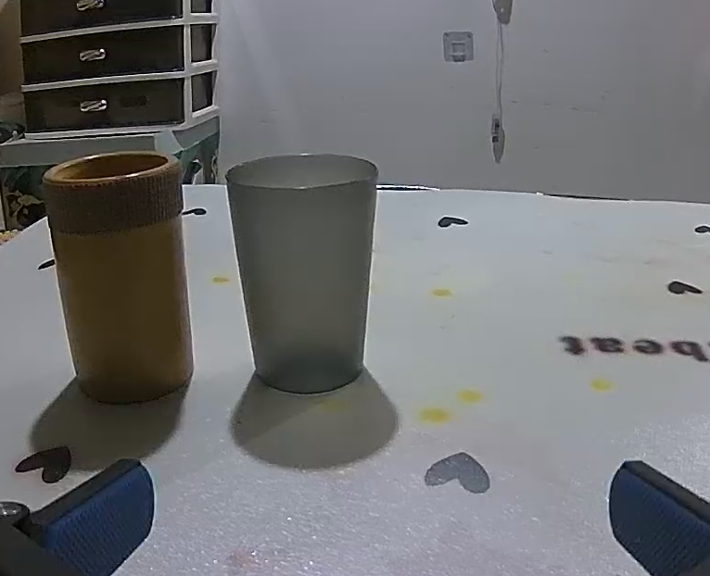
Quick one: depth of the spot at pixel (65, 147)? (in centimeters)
109.0cm
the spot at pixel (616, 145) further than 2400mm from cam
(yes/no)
no
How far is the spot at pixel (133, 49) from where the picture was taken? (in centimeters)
108.5cm
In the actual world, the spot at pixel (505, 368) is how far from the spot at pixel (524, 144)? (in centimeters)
98.3cm
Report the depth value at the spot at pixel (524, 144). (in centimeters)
127.5cm
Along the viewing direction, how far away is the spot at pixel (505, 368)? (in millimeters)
378mm
